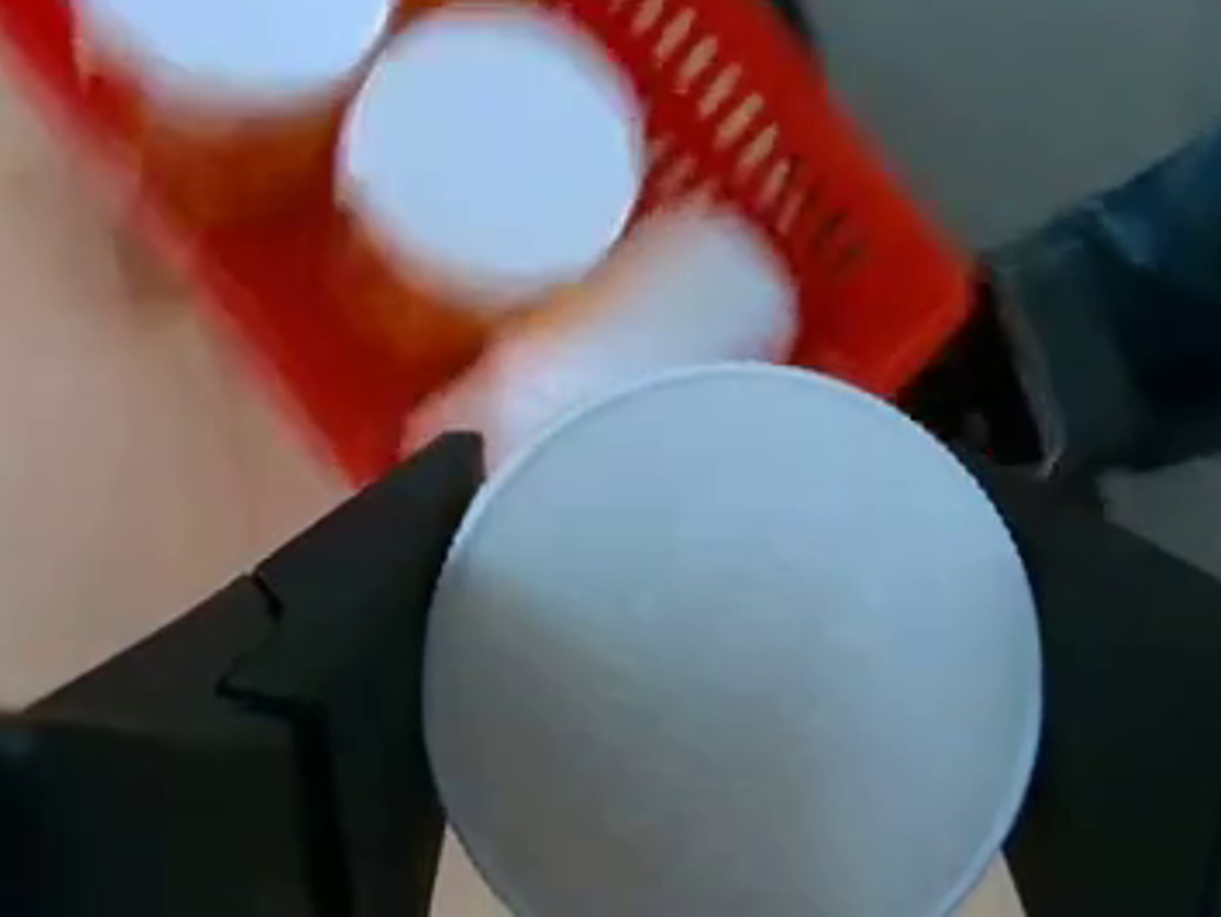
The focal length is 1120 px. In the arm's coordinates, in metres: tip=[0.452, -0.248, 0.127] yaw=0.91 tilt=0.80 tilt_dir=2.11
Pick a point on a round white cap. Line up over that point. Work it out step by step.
Round white cap: pixel (732, 673)
Where the gripper would land: (717, 502)
Error right in the picture ~ -0.011 m
Error up in the picture ~ -0.019 m
Picture right, in the arm's axes = (cos(yaw), sin(yaw)) = (cos(0.91), sin(0.91)) = (0.614, 0.790)
Picture up, in the arm's axes = (-sin(yaw), cos(yaw)) = (-0.790, 0.614)
Move = error right * picture right + error up * picture up = -0.011 * (0.614, 0.790) + (-0.019) * (-0.790, 0.614) = (0.008, -0.020) m
Target = tip + move = (0.452, -0.248) + (0.008, -0.020) = (0.460, -0.268) m
Length of the move = sqrt(0.008**2 + (-0.020)**2) = 0.022 m
Lined up before moving (within 0.02 m)? 0.022 >= 0.02, so no
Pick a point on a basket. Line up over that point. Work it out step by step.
Basket: pixel (757, 143)
Where the gripper would land: (717, 502)
Error right in the picture ~ 0.041 m
Error up in the picture ~ 0.084 m
Picture right, in the arm's axes = (cos(yaw), sin(yaw)) = (cos(0.91), sin(0.91)) = (0.614, 0.790)
Picture up, in the arm's axes = (-sin(yaw), cos(yaw)) = (-0.790, 0.614)
Move = error right * picture right + error up * picture up = 0.041 * (0.614, 0.790) + 0.084 * (-0.790, 0.614) = (-0.041, 0.084) m
Target = tip + move = (0.452, -0.248) + (-0.041, 0.084) = (0.411, -0.164) m
Length of the move = sqrt((-0.041)**2 + 0.084**2) = 0.093 m
Lined up before moving (within 0.02 m)? 0.093 >= 0.02, so no
